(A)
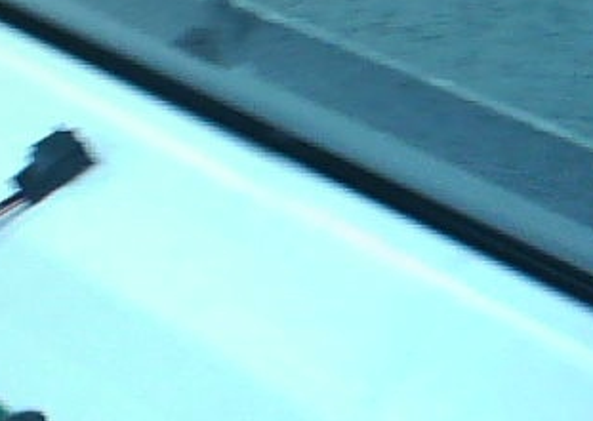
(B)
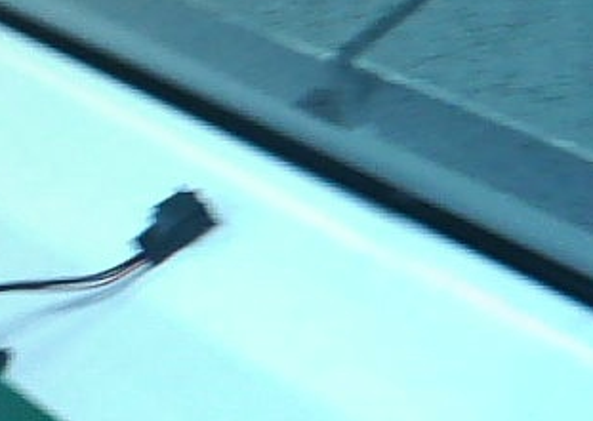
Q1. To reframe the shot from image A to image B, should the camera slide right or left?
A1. left

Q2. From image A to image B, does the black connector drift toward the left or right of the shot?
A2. right

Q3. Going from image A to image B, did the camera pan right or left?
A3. left

